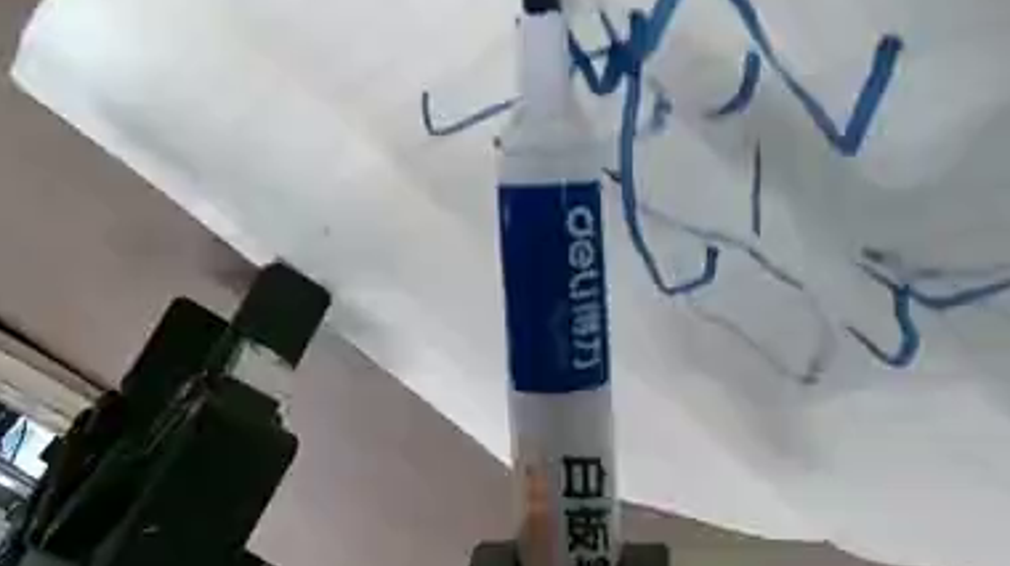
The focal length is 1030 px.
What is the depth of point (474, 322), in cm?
25.3
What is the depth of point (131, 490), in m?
0.264
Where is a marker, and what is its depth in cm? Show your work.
Location: (546, 152)
Edge pixels: (511, 410), (609, 405)
Apparent span = √((609 − 511)² + (410 − 405)²) = 98 px
Real span ≈ 1.3 cm
Depth = focal length × real span / apparent span = 1030 × 1.3 / 98 = 13.7 cm
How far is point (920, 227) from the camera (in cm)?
14.5
